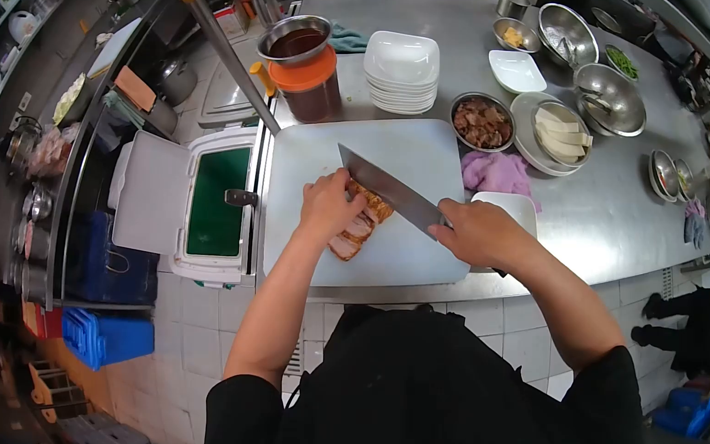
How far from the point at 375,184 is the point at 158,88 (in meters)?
2.278

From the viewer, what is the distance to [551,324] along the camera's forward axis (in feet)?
0.863

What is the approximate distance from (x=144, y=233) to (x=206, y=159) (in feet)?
1.104

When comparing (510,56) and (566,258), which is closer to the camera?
(566,258)

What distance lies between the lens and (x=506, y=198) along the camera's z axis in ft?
1.607

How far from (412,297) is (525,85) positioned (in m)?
0.610

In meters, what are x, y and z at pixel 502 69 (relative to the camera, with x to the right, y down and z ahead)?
(0.386, -0.403, 0.591)

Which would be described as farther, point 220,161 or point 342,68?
point 220,161

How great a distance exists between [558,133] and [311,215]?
1.836ft

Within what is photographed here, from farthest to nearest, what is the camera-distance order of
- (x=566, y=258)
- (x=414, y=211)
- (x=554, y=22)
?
(x=554, y=22), (x=566, y=258), (x=414, y=211)

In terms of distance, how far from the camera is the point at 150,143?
74.4 centimetres

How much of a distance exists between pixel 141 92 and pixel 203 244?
123.1 centimetres

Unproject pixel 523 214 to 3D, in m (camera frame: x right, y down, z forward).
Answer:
(0.333, -0.013, 0.488)

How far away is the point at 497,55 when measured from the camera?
1.934ft

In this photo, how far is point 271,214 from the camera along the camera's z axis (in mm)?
553

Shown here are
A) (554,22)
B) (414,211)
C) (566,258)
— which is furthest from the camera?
(554,22)

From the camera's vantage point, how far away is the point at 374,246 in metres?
0.503

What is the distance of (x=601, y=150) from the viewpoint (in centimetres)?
51.4

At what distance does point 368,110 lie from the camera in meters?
0.651

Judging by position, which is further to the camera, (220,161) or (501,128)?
(220,161)

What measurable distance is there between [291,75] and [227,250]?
711 millimetres

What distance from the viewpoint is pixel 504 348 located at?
1244 millimetres

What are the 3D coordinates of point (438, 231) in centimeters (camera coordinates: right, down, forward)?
(10.6, 1.2, 35.1)
